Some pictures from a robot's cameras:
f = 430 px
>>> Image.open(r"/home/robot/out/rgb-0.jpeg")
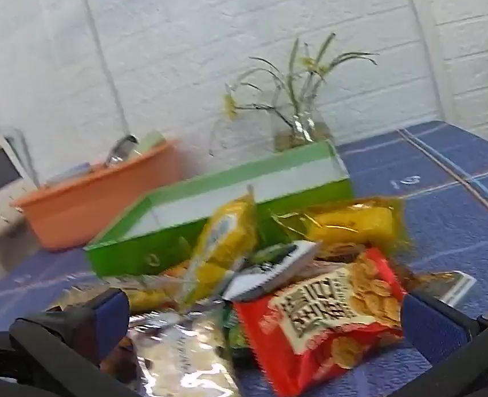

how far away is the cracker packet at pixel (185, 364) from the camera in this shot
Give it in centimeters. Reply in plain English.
The cracker packet at pixel (185, 364) sits 25.7 centimetres from the camera.
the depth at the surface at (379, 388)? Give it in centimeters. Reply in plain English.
The surface at (379, 388) sits 21.5 centimetres from the camera.
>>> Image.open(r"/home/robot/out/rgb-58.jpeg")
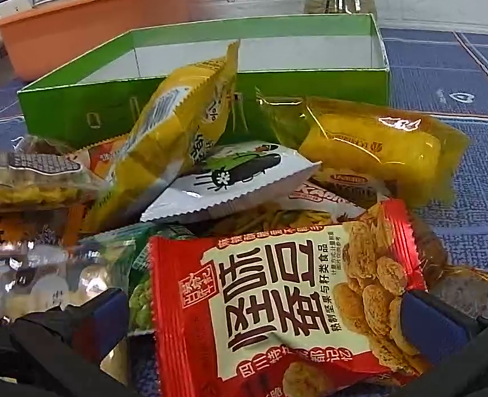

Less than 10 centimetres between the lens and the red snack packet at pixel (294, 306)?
Nope
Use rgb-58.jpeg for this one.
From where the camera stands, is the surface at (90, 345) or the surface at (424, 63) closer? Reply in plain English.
Between the surface at (90, 345) and the surface at (424, 63), the one more in the foreground is the surface at (90, 345).
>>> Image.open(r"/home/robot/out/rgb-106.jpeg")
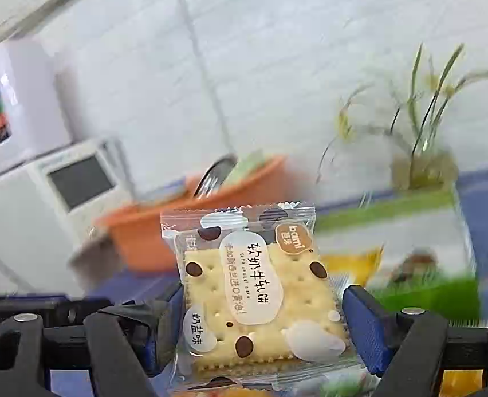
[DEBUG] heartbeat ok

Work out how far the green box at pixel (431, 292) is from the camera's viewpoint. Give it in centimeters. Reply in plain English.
The estimated depth of the green box at pixel (431, 292) from the camera is 26.4 centimetres.
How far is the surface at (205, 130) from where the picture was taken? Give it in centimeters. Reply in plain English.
The distance from the camera to the surface at (205, 130) is 88.9 centimetres.
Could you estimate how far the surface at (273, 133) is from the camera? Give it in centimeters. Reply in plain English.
Along the camera's viewing axis, the surface at (273, 133) is 82.6 centimetres out.
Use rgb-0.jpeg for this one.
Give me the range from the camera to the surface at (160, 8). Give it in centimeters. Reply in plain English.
The surface at (160, 8) appears at a camera distance of 83.5 centimetres.
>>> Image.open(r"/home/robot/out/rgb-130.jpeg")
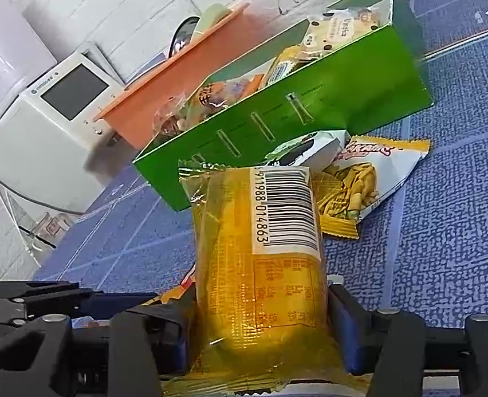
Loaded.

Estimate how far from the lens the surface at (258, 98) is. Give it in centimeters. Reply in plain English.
Relative to the camera, the surface at (258, 98) sits at a depth of 32.6 centimetres.
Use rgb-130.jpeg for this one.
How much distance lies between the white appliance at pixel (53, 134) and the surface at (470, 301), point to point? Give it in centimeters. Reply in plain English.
The segment joining the white appliance at pixel (53, 134) and the surface at (470, 301) has a length of 91.4 centimetres.
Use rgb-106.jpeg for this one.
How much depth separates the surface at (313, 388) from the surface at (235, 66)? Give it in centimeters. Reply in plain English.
The camera's distance to the surface at (235, 66) is greater than its distance to the surface at (313, 388) by 57.5 centimetres.
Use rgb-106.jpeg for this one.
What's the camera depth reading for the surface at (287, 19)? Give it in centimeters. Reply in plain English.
The camera is separated from the surface at (287, 19) by 74.0 centimetres.
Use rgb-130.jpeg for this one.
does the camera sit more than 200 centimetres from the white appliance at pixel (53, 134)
Nope
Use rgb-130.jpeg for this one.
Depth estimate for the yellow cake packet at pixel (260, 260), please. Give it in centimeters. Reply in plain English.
The yellow cake packet at pixel (260, 260) has a depth from the camera of 12.3 centimetres.
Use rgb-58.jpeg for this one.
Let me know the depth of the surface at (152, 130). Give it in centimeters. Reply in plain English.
The surface at (152, 130) has a depth from the camera of 18.0 centimetres.
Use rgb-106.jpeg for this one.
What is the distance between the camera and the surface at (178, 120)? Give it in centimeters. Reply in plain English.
Looking through the camera, the surface at (178, 120) is about 90.9 centimetres away.
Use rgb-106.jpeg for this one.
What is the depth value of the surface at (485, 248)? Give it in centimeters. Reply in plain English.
The distance between the lens and the surface at (485, 248) is 40.9 centimetres.
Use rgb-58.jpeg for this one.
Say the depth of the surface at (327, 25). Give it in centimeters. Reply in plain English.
As far as I can tell, the surface at (327, 25) is 41.6 centimetres from the camera.
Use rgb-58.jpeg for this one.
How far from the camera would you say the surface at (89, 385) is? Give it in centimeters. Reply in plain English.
The estimated depth of the surface at (89, 385) from the camera is 6.4 centimetres.
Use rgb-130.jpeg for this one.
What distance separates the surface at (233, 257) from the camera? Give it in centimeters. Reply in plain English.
The camera is separated from the surface at (233, 257) by 12.6 centimetres.
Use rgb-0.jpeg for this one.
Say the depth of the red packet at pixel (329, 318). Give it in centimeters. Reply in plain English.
The red packet at pixel (329, 318) lies at roughly 24.3 centimetres from the camera.
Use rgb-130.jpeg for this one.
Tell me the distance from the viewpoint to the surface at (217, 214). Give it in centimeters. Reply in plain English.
The surface at (217, 214) is at a depth of 13.8 centimetres.
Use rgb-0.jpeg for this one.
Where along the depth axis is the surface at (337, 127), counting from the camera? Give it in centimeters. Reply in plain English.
The surface at (337, 127) is at a depth of 85.5 centimetres.
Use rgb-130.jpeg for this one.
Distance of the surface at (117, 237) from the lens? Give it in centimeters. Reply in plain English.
The surface at (117, 237) appears at a camera distance of 51.3 centimetres.
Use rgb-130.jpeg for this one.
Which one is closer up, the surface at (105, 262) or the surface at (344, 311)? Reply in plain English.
Of the surface at (105, 262) and the surface at (344, 311), the one in front from the camera's view is the surface at (344, 311).
